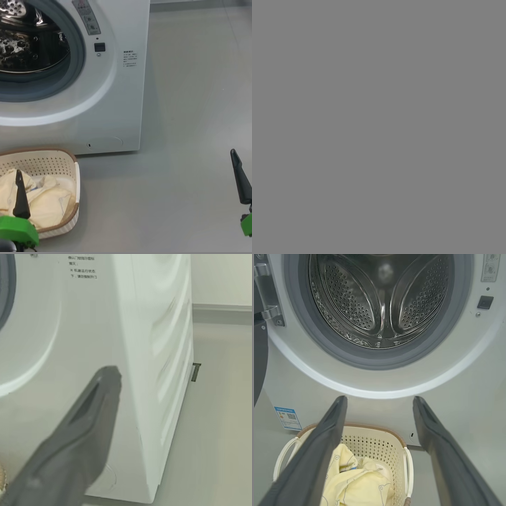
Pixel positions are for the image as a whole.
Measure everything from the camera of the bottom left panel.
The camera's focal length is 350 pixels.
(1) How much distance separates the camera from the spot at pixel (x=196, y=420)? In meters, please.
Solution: About 0.788 m.
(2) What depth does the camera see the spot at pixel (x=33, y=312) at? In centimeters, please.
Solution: Somewhere near 45.4 cm.
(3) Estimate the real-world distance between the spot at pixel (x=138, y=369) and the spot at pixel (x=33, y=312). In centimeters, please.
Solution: Looks like 14.4 cm.
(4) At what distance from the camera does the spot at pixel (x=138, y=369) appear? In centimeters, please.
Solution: Its depth is about 46.5 cm.
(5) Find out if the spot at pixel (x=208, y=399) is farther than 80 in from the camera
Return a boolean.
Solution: false
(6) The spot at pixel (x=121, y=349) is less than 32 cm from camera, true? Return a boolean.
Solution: false
